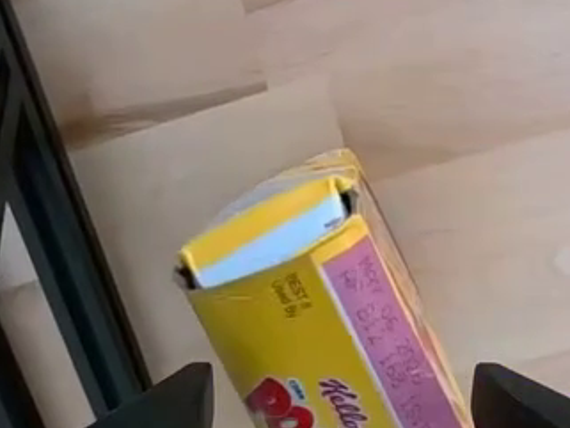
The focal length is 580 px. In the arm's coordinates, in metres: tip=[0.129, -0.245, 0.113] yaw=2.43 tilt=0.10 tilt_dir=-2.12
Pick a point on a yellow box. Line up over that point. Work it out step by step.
Yellow box: at (292, 269)
Where the gripper would land: (350, 384)
Gap right in the image: about -0.011 m
Gap up in the image: about 0.024 m
Image right, in the arm's axes = (cos(yaw), sin(yaw)) = (cos(2.43), sin(2.43)) = (-0.757, 0.653)
Image up, in the arm's axes = (-sin(yaw), cos(yaw)) = (-0.653, -0.757)
Move = gap right * image right + gap up * image up = -0.011 * (-0.757, 0.653) + 0.024 * (-0.653, -0.757) = (-0.007, -0.025) m
New position = tip + move = (0.129, -0.245) + (-0.007, -0.025) = (0.122, -0.270) m
Length of the move = sqrt((-0.007)^2 + (-0.025)^2) = 0.026 m
Already lined up (within 0.02 m)? 0.026 >= 0.02, so no
